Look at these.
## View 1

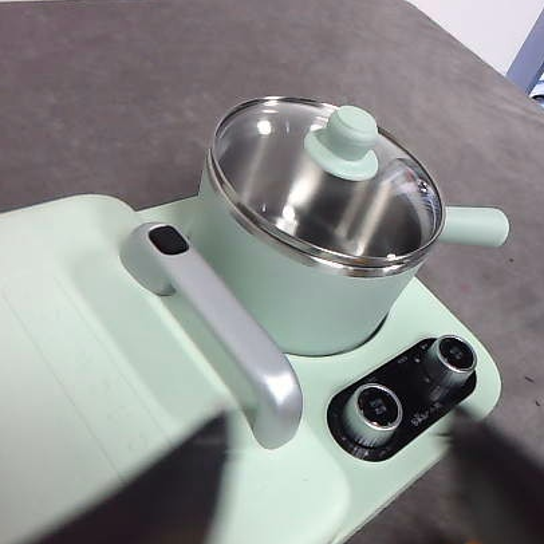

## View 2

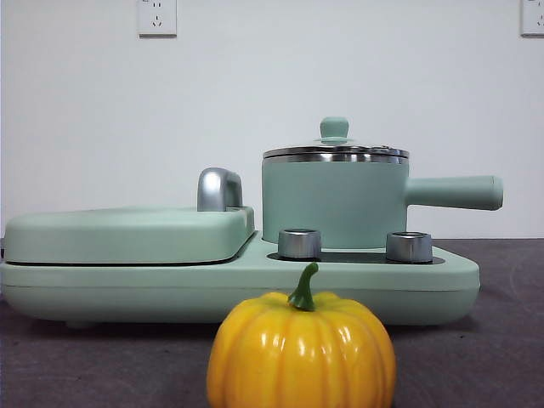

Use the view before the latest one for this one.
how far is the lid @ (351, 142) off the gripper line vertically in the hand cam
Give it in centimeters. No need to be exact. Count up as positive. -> +2
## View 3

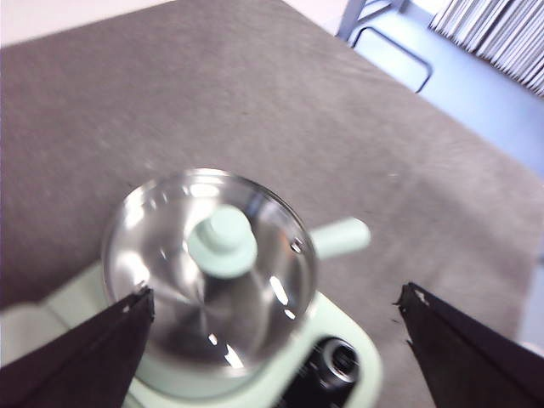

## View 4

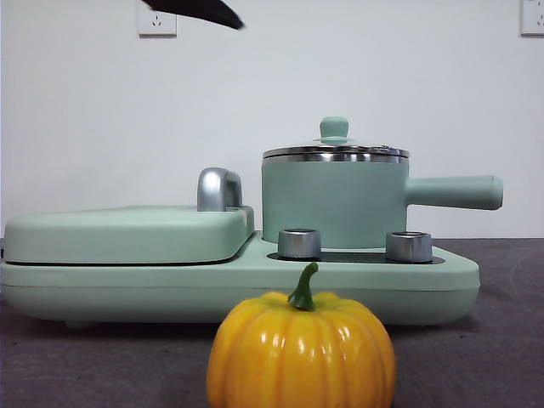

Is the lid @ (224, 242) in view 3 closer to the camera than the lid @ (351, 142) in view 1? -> Yes.
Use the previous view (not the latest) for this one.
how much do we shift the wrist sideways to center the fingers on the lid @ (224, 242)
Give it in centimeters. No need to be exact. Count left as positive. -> +4
